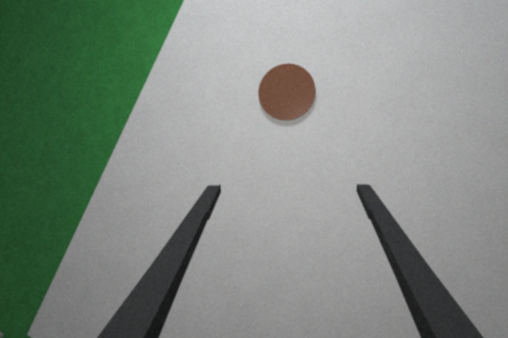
<question>The coaster seen at (286, 91) — how far ahead of the fingertips along the approach axis? (Unit: mm) A rough figure will do.</question>
<answer>Measured along the approach axis, the fingertips are short of the coaster seen at (286, 91) by 279 millimetres.</answer>
<question>Is pixel (361, 0) or pixel (457, 210) nearer my end effector?</question>
<answer>Between pixel (361, 0) and pixel (457, 210), the closer to the fingers is pixel (457, 210).</answer>
<question>does the gripper need to shift left to line up with pixel (237, 75)</question>
<answer>yes</answer>
<question>How much more forward travel do the fingers need to be level with pixel (237, 75)? (Unit: mm) A rough figure will do.</question>
<answer>In the pointing direction, the distance still to close between the jaws and pixel (237, 75) is 311 millimetres.</answer>
<question>The gripper needs to line up with the coaster seen at (286, 91); what side-to-side move does that take? (Unit: mm) A rough figure will do.</question>
<answer>Seen from the wrist camera, the coaster seen at (286, 91) is offset from the fingertips by 2 millimetres to the left.</answer>
<question>Need the vertical delta between the gripper's pointing axis and the coaster seen at (286, 91) in tool coordinates. (Unit: mm) A rough figure will do.</question>
<answer>Viewed through the wrist-mounted camera, the coaster seen at (286, 91) is displaced vertically from the gripper's boresight by 1 millimetre up.</answer>
<question>Looking through the wrist camera, do I go up or down to face pixel (237, 75) head-on?</question>
<answer>To aim directly at pixel (237, 75), the end effector must shift, in its own camera frame, up.</answer>
